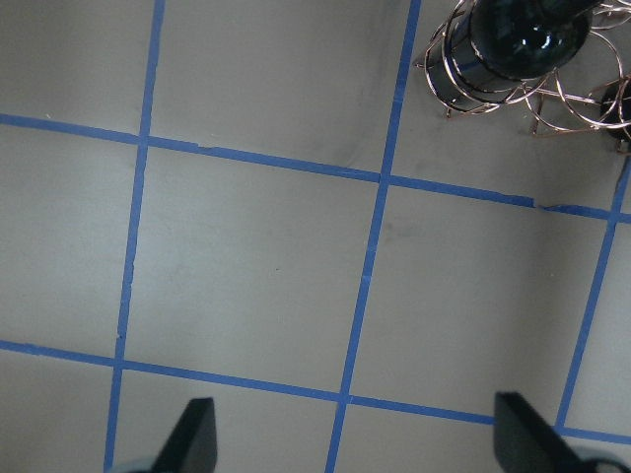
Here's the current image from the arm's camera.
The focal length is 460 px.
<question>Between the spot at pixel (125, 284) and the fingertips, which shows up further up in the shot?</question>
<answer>the spot at pixel (125, 284)</answer>
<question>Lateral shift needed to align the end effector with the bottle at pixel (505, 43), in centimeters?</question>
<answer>10.5 cm right</answer>
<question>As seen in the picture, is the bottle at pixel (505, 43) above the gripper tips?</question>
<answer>yes</answer>
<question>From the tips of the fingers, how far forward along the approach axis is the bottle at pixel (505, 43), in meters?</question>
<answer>approx. 0.140 m</answer>
